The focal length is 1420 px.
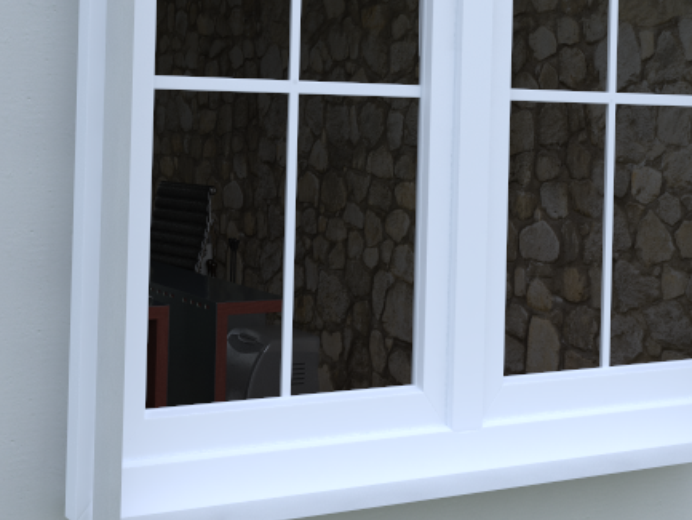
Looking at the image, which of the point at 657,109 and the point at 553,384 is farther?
the point at 657,109

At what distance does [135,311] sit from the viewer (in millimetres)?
2395

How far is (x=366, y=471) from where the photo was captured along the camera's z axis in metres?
2.63

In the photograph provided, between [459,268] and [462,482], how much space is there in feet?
1.29

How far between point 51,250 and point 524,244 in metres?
2.75

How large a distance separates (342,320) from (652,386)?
3.22 meters

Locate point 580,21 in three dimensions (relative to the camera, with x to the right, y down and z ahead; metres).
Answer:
(0.78, -0.79, 4.63)

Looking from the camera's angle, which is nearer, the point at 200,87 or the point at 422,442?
the point at 200,87

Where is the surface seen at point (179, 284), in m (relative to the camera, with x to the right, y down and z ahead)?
(-0.59, 0.08, 5.09)

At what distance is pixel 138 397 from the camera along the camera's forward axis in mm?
2416

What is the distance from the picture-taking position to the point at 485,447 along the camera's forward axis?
2.76 m

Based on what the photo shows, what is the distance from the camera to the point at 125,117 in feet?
7.31

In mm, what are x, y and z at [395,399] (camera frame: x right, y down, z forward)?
(93, 255, 2666)

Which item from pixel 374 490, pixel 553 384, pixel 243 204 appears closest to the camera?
pixel 374 490

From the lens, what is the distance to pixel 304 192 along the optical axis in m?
6.40

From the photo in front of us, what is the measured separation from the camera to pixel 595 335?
4.65 meters

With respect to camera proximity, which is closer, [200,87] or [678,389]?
[200,87]

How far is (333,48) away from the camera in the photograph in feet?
20.1

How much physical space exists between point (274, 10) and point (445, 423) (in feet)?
13.7

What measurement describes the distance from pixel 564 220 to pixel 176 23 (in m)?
3.52

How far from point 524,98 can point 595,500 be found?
902mm

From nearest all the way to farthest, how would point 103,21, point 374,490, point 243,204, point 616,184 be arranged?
point 103,21, point 374,490, point 616,184, point 243,204

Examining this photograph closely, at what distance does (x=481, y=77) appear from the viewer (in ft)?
8.76
